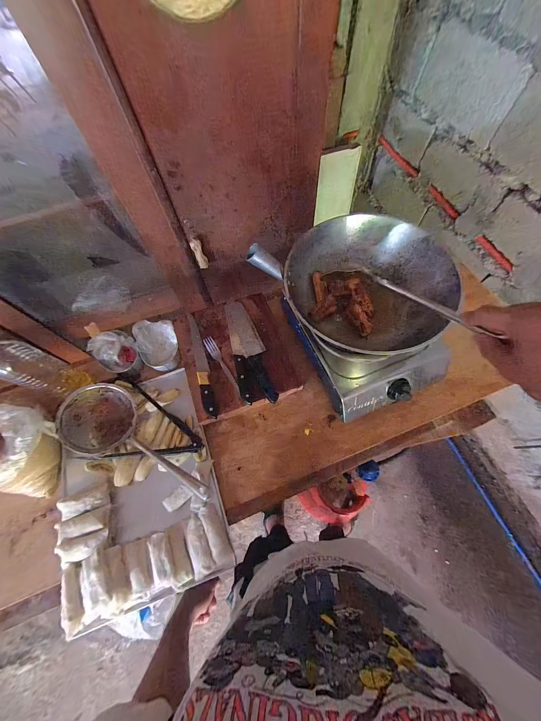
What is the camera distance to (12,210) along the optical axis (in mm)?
959

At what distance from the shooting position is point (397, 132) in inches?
48.07

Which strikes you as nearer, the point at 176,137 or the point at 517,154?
the point at 176,137

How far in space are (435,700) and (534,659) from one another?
189.6 centimetres

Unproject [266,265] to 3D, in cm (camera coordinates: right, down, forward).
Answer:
(-0.7, -18.6, 50.6)

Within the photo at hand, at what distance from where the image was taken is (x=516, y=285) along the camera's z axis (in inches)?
37.74

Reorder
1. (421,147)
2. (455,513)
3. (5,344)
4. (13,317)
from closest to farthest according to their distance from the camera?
1. (5,344)
2. (13,317)
3. (421,147)
4. (455,513)

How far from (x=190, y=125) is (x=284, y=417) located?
2.201ft

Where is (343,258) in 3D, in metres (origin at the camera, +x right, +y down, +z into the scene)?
(0.181, -0.252, 0.638)

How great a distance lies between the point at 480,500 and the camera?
1.469 meters

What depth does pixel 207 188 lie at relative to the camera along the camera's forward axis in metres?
0.658

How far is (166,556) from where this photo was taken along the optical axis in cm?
50.2

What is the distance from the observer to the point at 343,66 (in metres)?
1.135

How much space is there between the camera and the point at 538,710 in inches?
8.52

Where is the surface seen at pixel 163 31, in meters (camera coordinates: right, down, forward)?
(-0.180, -0.555, 0.437)

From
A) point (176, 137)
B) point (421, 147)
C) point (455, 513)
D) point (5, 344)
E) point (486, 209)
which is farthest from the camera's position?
point (455, 513)

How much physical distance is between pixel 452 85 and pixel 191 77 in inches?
40.93

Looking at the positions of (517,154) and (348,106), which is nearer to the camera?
(517,154)

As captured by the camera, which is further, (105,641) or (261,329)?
(105,641)

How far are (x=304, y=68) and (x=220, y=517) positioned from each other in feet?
3.066

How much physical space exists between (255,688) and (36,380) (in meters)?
0.631

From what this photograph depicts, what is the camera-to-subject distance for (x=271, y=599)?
329 millimetres

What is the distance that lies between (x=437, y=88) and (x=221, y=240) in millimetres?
1062
